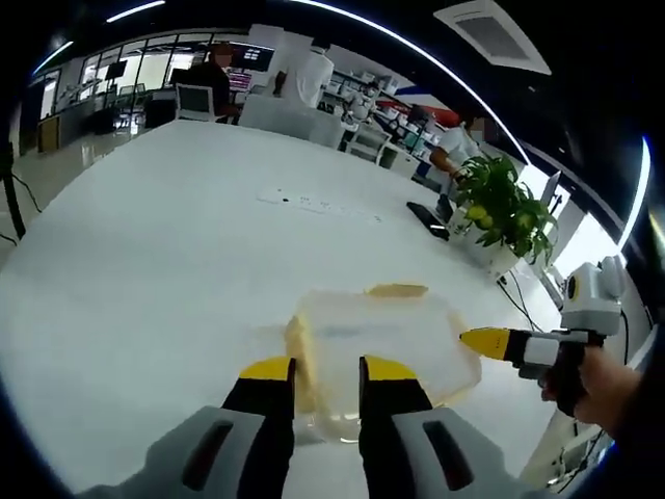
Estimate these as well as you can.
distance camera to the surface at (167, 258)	20.0 cm
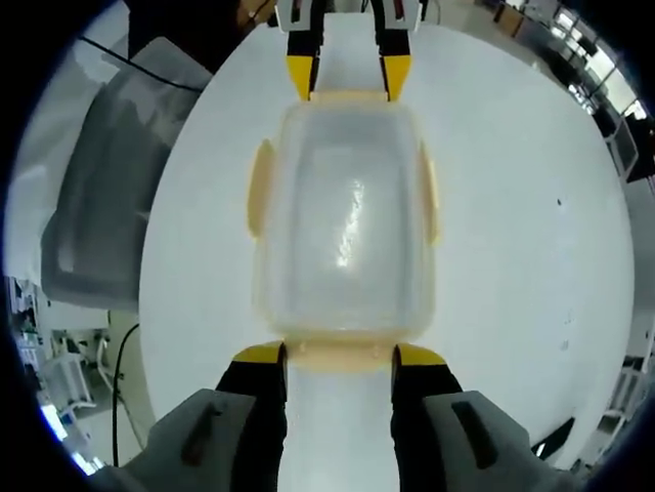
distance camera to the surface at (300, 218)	19.9 cm
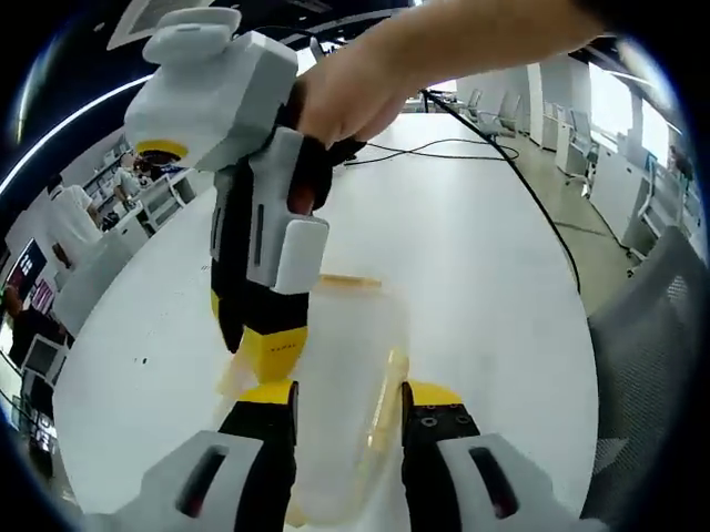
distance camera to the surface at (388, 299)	25.6 cm
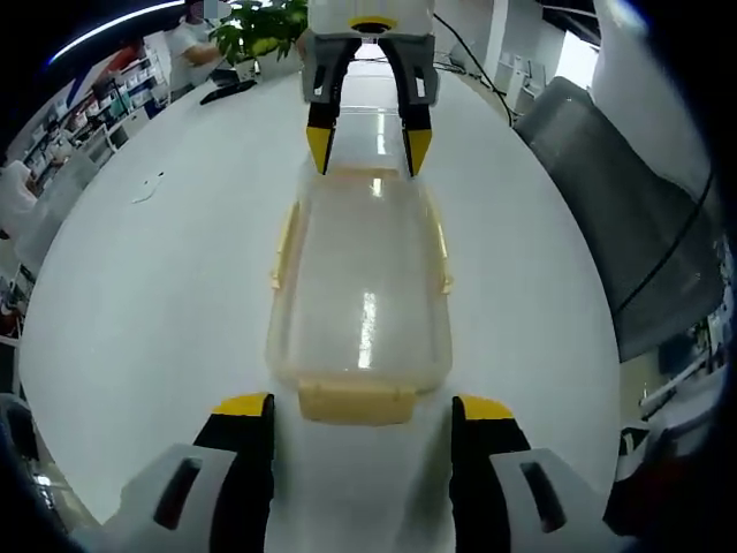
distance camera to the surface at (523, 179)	23.9 cm
